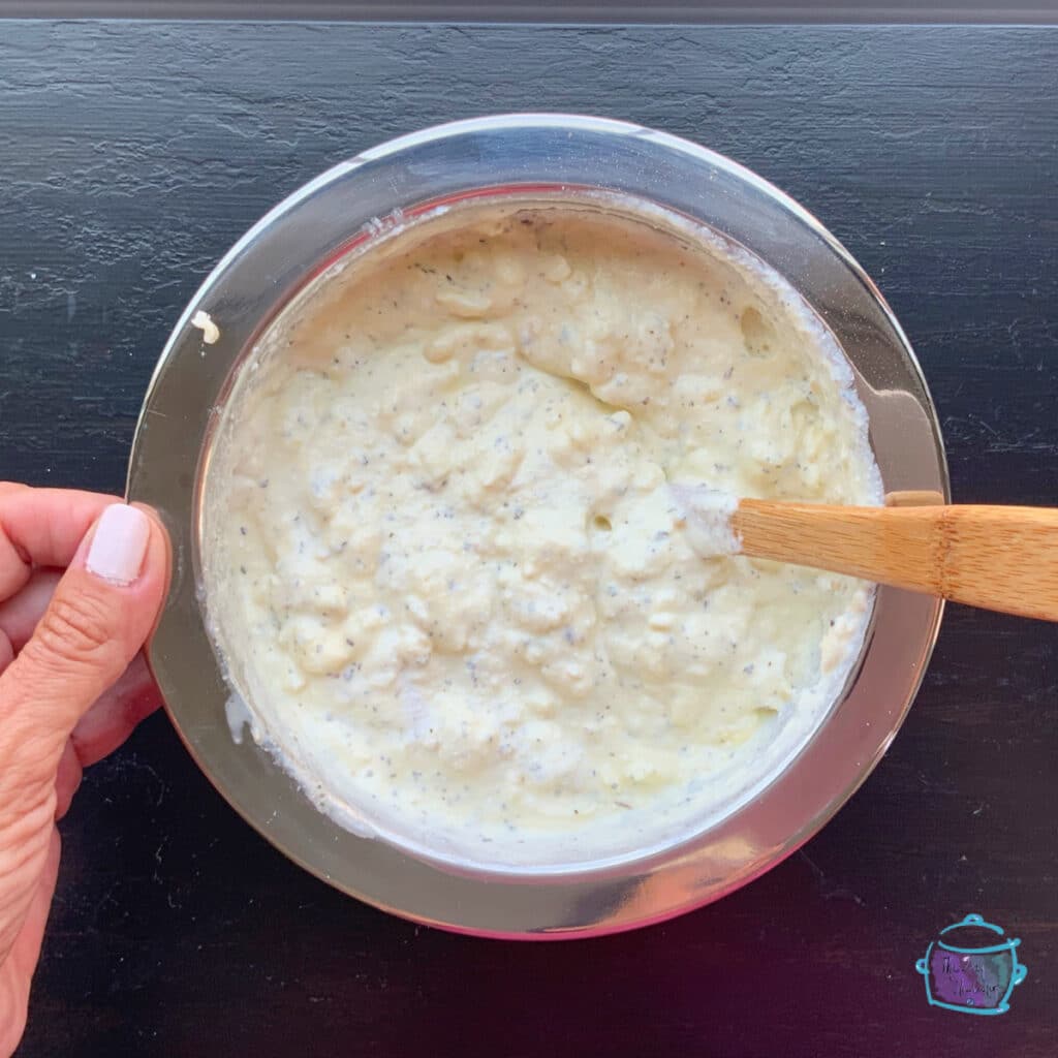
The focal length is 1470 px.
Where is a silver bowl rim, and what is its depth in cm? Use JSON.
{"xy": [583, 888], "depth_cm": 37.8}
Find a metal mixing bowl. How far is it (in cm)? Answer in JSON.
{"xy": [363, 222], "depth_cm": 37.1}
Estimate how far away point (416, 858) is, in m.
0.38
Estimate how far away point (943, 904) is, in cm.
42.1
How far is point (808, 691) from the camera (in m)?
0.39
